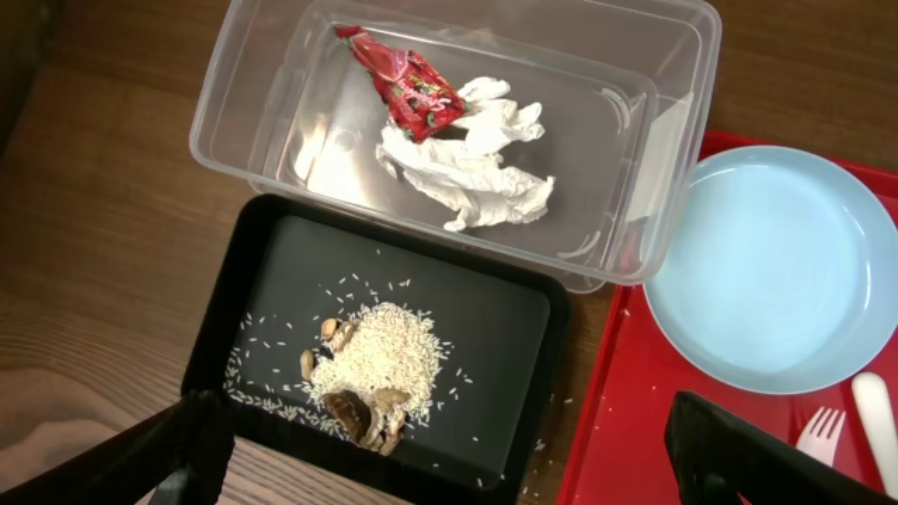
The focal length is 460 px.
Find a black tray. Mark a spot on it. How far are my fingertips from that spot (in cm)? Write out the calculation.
Where the fingertips would meet: pixel (445, 415), depth ≈ 9.5 cm
Black tray: pixel (300, 247), depth ≈ 39.2 cm
Ahead = object depth - fingertip depth = 39.2 - 9.5 = 29.7 cm
Right of the fingertips ≈ -12.7 cm
Down from the fingertips ≈ -3.9 cm
Total distance = sqrt(ahead^2 + right^2 + down^2) = sqrt(29.7^2 + (-12.7)^2 + (-3.9)^2) = 32.5 cm
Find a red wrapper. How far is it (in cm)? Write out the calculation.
Pixel: (425, 104)
Opposite edges: (376, 89), (418, 56)
Apparent size = sqrt((418 - 376)^2 + (89 - 56)^2) = 53 px
Physical size ≈ 4.5 cm
Distance = focal length * physical size / apparent size = 460 * 4.5 / 53 = 39.1 cm
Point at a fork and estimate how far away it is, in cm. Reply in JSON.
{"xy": [818, 439], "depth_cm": 33.3}
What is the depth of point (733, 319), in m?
0.351
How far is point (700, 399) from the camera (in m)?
0.086
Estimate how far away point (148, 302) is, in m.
0.405
